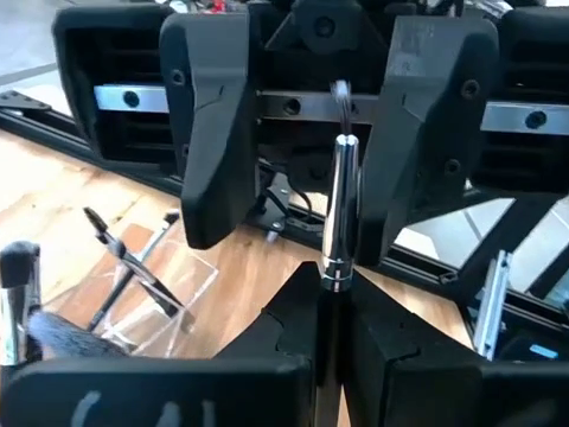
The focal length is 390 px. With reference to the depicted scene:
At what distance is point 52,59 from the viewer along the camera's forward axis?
2850 millimetres

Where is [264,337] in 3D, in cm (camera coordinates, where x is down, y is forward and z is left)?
(2.1, 6.4, 0.3)

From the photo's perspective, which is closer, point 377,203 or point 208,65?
point 377,203

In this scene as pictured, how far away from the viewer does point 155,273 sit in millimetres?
419

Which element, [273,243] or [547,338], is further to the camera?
[547,338]

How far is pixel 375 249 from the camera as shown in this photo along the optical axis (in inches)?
3.17

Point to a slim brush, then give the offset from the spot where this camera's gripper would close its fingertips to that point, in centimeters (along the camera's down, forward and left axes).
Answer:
[337,203], offset (-2.2, -2.3, 0.1)

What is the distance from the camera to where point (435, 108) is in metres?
0.100

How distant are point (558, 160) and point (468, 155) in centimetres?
4.1

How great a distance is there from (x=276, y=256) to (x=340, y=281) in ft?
1.436

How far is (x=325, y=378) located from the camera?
86 millimetres

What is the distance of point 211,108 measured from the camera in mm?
100

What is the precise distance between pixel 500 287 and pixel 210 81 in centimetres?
54.7

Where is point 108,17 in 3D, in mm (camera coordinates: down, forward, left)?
(-65, 129, 58)

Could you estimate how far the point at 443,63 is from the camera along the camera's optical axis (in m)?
0.104

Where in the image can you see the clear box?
(170, 295)

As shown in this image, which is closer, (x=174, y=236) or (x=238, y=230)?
(x=174, y=236)

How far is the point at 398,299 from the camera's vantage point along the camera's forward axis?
0.541 meters

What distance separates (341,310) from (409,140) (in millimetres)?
42
